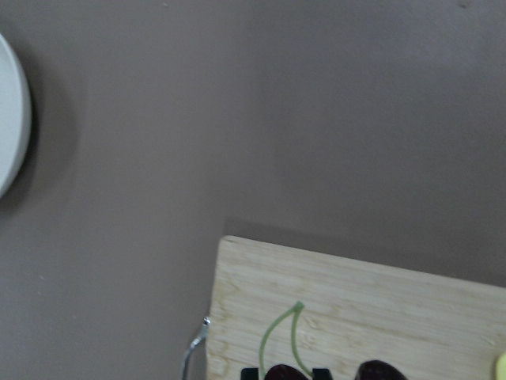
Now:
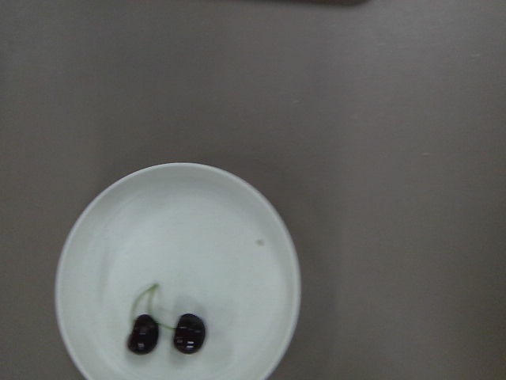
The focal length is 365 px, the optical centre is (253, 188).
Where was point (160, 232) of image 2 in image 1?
out of view
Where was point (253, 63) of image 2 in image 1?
out of view
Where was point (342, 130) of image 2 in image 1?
out of view
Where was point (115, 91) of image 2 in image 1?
out of view
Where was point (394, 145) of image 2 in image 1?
out of view
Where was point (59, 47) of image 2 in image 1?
out of view
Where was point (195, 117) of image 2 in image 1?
out of view
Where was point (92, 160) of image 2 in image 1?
out of view
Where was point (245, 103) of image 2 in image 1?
out of view
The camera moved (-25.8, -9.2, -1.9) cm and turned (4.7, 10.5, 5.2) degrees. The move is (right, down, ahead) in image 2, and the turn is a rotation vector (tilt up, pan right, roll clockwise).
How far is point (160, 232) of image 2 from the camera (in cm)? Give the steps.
In image 1: out of view, so can't triangulate
Depth by eye ≈ 32.2 cm
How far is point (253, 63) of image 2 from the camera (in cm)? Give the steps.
In image 1: out of view, so can't triangulate
Depth by eye ≈ 33.3 cm
